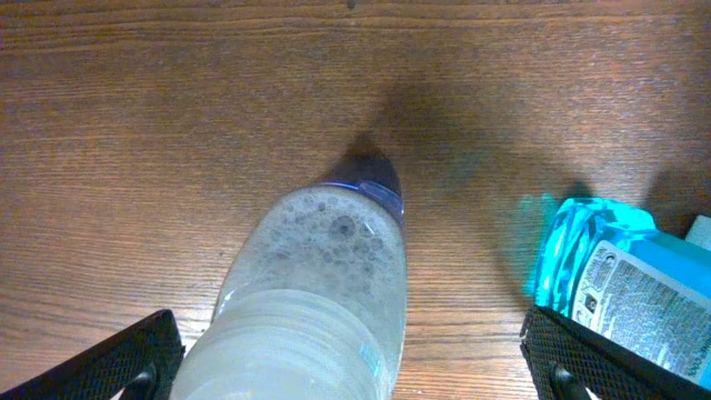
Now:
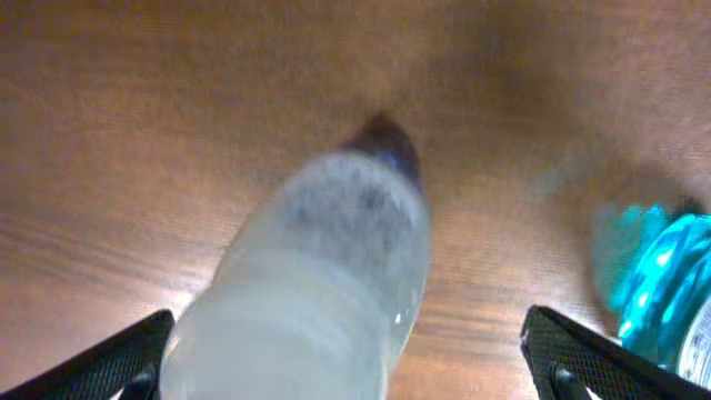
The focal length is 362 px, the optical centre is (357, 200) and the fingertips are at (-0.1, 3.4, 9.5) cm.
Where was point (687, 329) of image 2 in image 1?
[575, 293]
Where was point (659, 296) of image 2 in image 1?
[558, 276]
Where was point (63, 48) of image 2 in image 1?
out of view
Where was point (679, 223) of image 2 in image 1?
[565, 206]
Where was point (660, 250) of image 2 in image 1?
[554, 234]
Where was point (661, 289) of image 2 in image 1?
[559, 270]
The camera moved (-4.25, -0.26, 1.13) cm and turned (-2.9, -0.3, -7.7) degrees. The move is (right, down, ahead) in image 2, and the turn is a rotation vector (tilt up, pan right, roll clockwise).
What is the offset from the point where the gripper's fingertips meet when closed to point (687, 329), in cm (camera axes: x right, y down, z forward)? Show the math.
Match in image 1: (575, 293)
Lens distortion: small
With the camera's turn undone = (575, 293) rotated by (2.9, 0.3, 7.7) degrees = (562, 302)
Shift in x = 562 - 687 = -125 px
Pixels from centre = 562 - 357 = 205 px
Depth = (focal length * move right - pixels from centre * move ahead) / shift = (362 * (-4.25) - 205 * 1.13) / (-125) = (-1538.5 - 231.65) / (-125) = -1770.15 / (-125) = 14.2 cm
Right of the camera ~ 13.1 cm
Down from the camera ~ 5.1 cm
From the fingertips = (right, down, depth) - fingertips = (13.1, 5.1, 14.2) - (-0.1, 3.4, 9.5) = (13.2, 1.7, 4.7) cm
Would closing now pinch that exact spot? no
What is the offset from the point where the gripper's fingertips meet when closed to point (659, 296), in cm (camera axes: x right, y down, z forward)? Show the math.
Match in image 1: (558, 276)
Lens distortion: small
With the camera's turn undone = (558, 276) rotated by (2.9, 0.3, 7.7) degrees = (548, 283)
Shift in x = 548 - 659 = -111 px
Pixels from centre = 548 - 357 = 191 px
Depth = (focal length * move right - pixels from centre * move ahead) / shift = (362 * (-4.25) - 191 * 1.13) / (-111) = (-1538.5 - 215.83) / (-111) = -1754.33 / (-111) = 15.8 cm
Right of the camera ~ 13.4 cm
Down from the camera ~ 4.2 cm
From the fingertips = (right, down, depth) - fingertips = (13.4, 4.2, 15.8) - (-0.1, 3.4, 9.5) = (13.5, 0.8, 6.3) cm
Would closing now pinch that exact spot? no
